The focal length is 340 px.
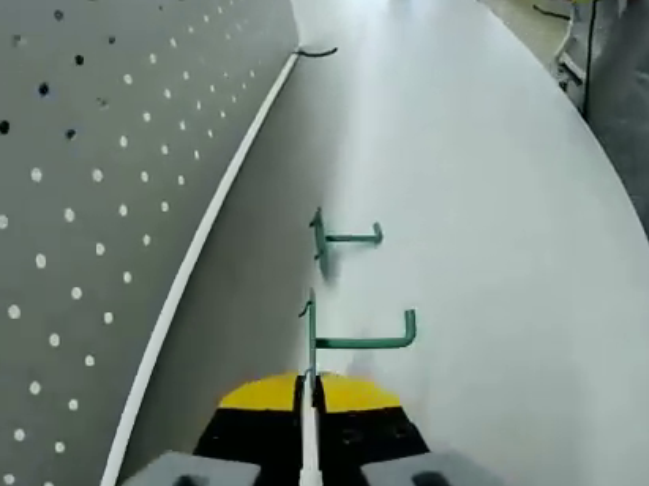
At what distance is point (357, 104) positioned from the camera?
31.5 cm

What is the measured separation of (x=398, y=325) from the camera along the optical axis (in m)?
0.178

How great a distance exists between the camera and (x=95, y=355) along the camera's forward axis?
0.134m

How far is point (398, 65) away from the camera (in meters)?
0.363

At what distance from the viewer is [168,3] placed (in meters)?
0.154

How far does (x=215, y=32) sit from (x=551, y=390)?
33.3cm

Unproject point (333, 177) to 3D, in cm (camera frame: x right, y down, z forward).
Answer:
(0.8, -5.0, 25.5)

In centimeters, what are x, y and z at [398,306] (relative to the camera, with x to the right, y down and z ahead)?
(4.2, 3.7, 18.5)

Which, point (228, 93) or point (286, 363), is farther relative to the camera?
point (228, 93)

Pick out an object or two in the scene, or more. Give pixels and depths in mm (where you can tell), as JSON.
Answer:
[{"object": "green hook", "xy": [370, 343]}, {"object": "white table", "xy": [488, 182], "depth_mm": 230}, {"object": "white pegboard mounting plate", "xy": [30, 149], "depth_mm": 91}]

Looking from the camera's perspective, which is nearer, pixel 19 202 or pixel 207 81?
pixel 19 202

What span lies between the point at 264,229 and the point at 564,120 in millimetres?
319

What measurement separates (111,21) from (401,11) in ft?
1.903

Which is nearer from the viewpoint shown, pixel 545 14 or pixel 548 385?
pixel 548 385

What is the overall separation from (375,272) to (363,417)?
128 mm

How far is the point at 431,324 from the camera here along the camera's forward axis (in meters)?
0.175

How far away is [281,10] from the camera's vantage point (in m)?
0.347

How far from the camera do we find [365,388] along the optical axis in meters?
0.092
